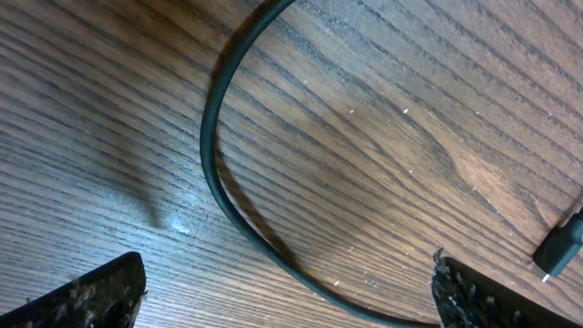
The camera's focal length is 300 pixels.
To grasp the small dark plug @ (559, 247), the jaws have to slide right.
In the gripper's forward direction, the gap from the tips to the small dark plug @ (559, 247) measures 4.5 cm.
